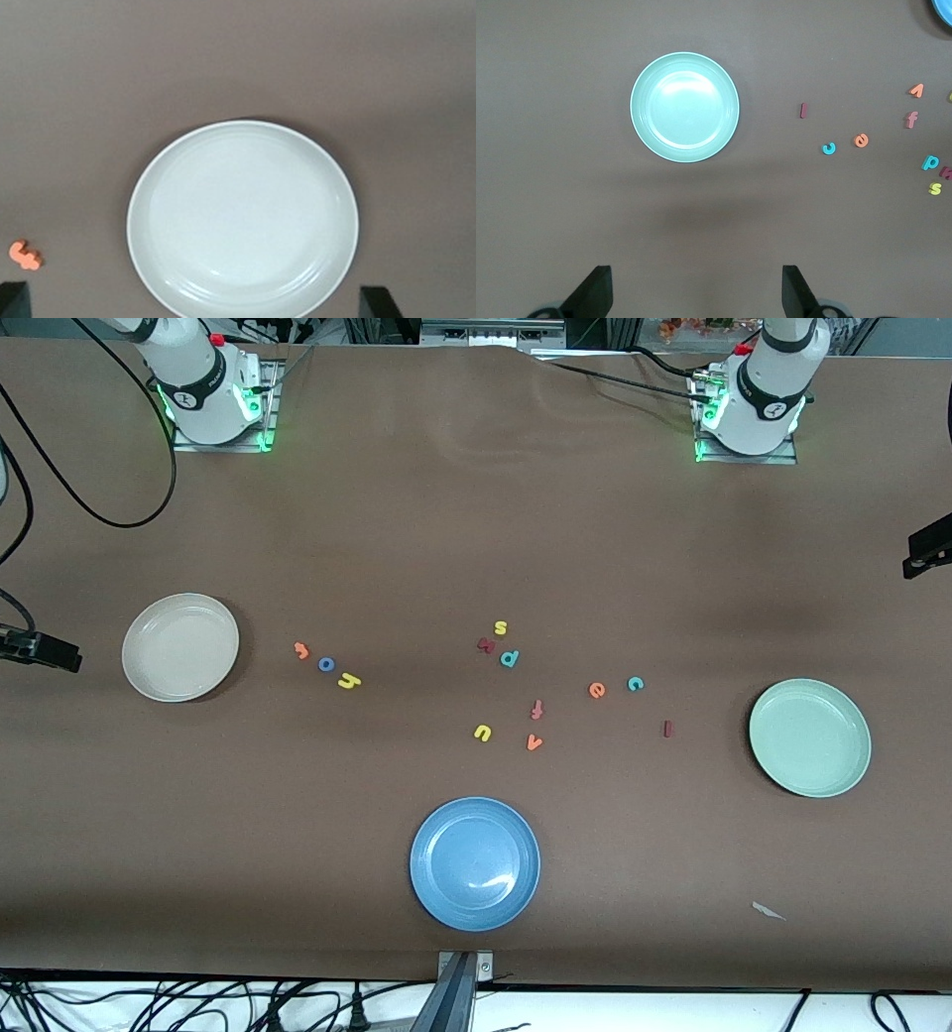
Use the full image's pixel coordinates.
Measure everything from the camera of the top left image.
Compared with the jaws, the beige plate at (245, 225) is off to the right.
